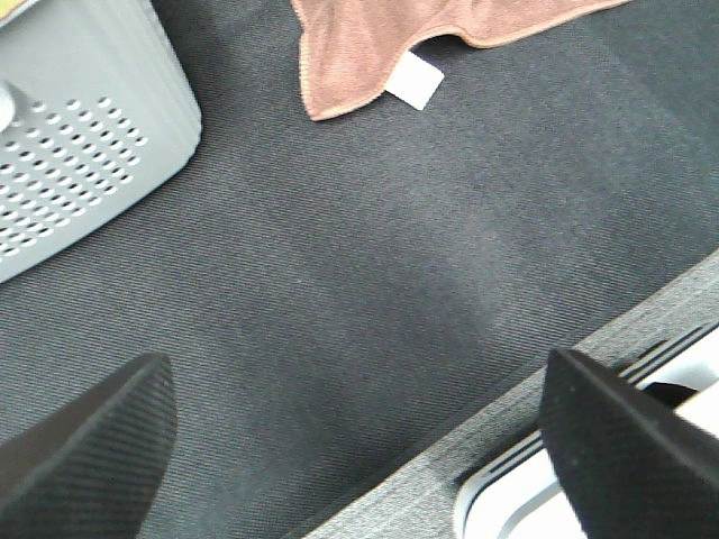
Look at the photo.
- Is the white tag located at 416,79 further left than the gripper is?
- Nope
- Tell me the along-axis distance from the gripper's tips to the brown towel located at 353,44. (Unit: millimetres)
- 280 millimetres
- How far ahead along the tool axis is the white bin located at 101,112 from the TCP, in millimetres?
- 164 millimetres
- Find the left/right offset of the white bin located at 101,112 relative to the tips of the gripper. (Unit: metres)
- 0.116 metres left
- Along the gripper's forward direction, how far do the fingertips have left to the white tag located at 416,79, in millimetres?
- 263 millimetres
